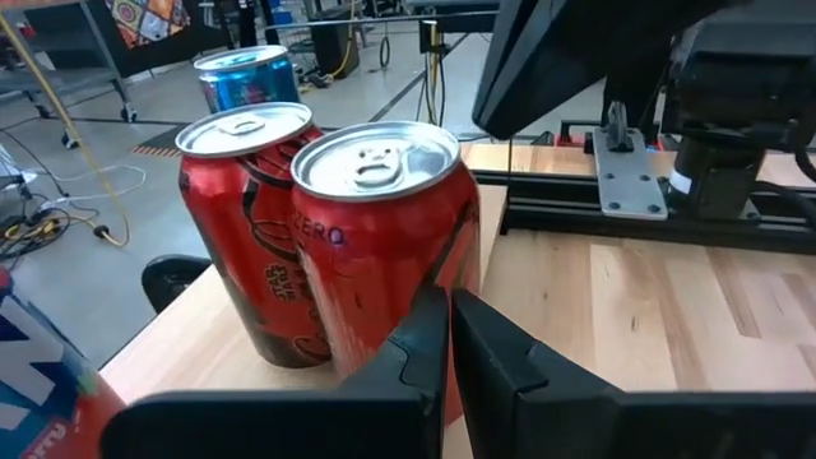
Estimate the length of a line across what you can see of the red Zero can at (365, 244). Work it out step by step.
Actual size: about 5.8 cm
Edge pixels: (304, 264), (478, 209)
Apparent size = sqrt((478 - 304)^2 + (264 - 209)^2) = 182 px
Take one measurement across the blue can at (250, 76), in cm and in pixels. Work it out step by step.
Actual size: about 5.0 cm
Edge pixels: (200, 84), (293, 71)
Apparent size = sqrt((293 - 200)^2 + (84 - 71)^2) = 94 px
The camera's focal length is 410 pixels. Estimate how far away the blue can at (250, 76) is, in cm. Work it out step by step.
Depth = focal length * actual size / apparent size = 410 * 5.0 / 94 = 21.8 cm
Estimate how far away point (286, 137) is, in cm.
15.6
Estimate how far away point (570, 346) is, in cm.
26.7
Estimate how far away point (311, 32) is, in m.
3.908
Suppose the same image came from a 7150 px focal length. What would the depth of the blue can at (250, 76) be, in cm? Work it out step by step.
Depth = focal length * actual size / apparent size = 7150 * 5.0 / 94 = 380.3 cm
